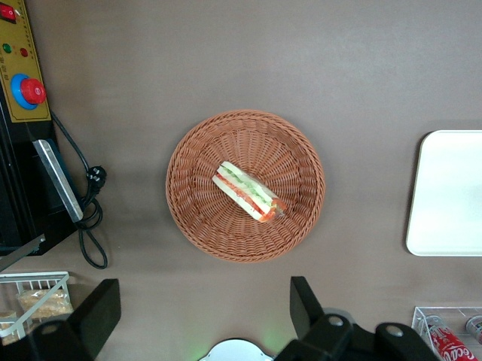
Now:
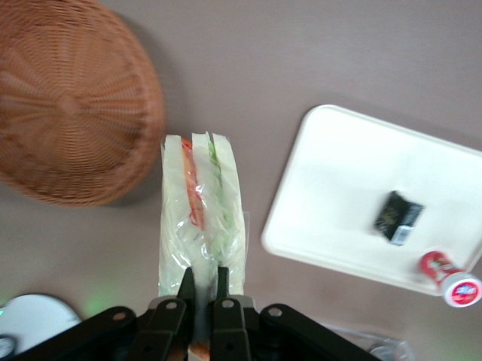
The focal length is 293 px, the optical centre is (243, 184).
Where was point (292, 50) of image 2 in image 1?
[400, 100]
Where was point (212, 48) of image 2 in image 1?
[340, 115]
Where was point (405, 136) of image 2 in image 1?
out of view
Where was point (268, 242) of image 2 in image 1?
[410, 248]
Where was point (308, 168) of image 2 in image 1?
[431, 182]
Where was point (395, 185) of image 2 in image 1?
out of view
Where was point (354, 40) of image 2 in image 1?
[446, 78]
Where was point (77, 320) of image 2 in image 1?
[263, 354]
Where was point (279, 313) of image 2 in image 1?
on the gripper
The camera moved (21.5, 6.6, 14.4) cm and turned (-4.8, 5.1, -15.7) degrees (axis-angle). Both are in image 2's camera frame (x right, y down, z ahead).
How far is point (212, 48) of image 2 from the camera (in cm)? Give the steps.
Match in image 1: (340, 115)
Lens distortion: small
With the camera's turn undone = (340, 115) rotated by (4.8, -5.1, 15.7) degrees = (332, 117)
Parallax in x = 332 - 212 = 120 px
Pixels from centre = 332 - 243 = 89 px
Depth = (focal length * move right - pixels from centre * move ahead) / parallax = (293 * 21.5 - 89 * 14.4) / 120 = (6299.5 - 1281.6) / 120 = 5017.9 / 120 = 41.8 cm
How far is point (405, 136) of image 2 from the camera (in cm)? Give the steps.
Match in image 1: out of view, so can't triangulate
Estimated depth ~ 45.1 cm
